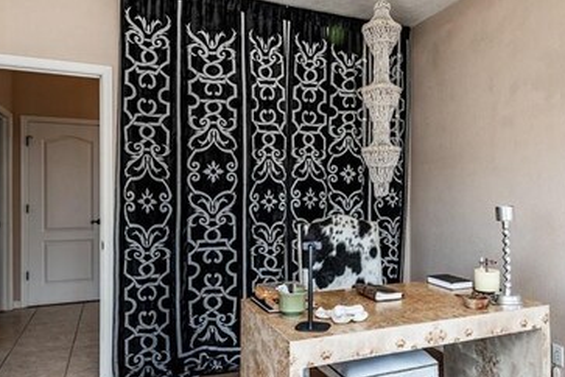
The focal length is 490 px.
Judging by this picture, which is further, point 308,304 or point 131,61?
point 131,61

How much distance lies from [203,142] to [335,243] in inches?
46.8

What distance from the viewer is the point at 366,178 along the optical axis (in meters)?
3.78

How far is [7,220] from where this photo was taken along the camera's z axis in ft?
17.5

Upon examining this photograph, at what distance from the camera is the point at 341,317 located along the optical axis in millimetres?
1789

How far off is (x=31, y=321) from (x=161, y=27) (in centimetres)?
324

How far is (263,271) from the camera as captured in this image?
3501 millimetres

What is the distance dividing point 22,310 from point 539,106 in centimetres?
527

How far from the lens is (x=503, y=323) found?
1.86 metres

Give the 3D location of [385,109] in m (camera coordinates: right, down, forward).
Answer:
(0.72, -0.54, 3.36)

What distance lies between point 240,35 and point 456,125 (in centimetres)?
162

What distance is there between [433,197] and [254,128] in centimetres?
142

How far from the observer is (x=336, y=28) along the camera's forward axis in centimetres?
374

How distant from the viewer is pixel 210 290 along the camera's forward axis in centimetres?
339

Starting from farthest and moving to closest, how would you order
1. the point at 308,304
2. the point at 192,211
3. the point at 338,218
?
the point at 192,211 → the point at 338,218 → the point at 308,304

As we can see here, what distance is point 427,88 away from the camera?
12.3ft

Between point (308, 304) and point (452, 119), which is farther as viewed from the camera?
point (452, 119)

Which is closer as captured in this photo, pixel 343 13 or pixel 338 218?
pixel 338 218

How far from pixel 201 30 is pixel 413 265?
2.34 metres

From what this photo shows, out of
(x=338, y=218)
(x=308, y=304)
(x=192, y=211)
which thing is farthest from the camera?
(x=192, y=211)

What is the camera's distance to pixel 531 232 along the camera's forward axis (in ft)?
8.79

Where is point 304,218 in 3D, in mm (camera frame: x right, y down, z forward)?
(172, 228, 3621)

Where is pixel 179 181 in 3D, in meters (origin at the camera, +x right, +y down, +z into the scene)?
(-0.65, -0.04, 3.32)
